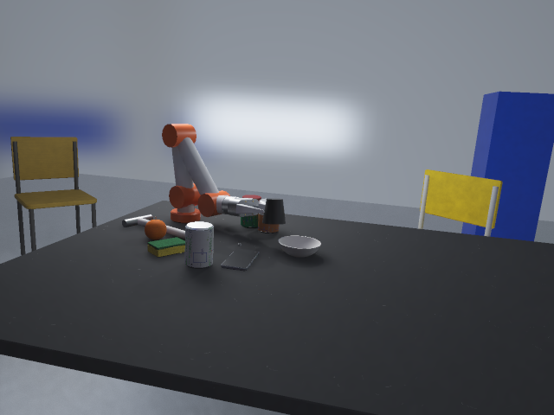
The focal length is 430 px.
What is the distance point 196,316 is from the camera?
85.9 cm

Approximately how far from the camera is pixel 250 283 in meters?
1.04

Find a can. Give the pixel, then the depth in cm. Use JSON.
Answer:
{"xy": [199, 245], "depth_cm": 109.6}

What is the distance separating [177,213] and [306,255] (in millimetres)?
550

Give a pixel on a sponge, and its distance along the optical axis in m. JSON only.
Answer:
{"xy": [166, 246], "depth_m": 1.189}

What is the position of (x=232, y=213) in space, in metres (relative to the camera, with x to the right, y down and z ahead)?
(-0.145, 0.021, 1.389)

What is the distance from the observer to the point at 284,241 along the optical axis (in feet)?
4.28

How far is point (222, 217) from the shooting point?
165.2 cm

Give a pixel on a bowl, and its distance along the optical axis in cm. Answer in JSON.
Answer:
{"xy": [299, 244], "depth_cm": 132.2}

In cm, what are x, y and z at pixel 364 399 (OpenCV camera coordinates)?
(13.2, 28.8, 64.1)

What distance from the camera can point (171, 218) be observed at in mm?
1551

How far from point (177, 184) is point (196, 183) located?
0.09m

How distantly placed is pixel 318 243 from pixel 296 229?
274mm

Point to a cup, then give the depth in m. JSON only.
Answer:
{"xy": [273, 212], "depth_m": 1.297}

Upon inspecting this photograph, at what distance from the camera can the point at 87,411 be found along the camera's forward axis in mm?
1574

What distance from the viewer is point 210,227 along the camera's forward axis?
1.11 meters

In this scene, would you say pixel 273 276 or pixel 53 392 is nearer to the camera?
pixel 273 276

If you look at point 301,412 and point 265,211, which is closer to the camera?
point 301,412

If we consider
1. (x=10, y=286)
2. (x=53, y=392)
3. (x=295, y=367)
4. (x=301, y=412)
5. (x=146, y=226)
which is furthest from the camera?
(x=53, y=392)

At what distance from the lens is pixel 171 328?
0.81 m

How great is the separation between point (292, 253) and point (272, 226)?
0.26 meters
